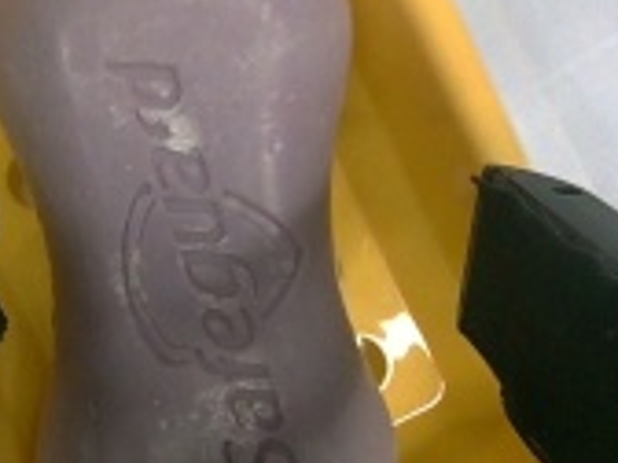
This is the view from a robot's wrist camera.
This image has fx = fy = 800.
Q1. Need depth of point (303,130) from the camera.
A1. about 8.7 centimeters

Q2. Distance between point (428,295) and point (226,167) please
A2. about 6.2 centimeters

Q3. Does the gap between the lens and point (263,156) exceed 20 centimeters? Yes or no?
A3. no

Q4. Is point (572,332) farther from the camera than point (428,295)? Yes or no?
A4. no

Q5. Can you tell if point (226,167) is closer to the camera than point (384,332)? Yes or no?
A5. yes

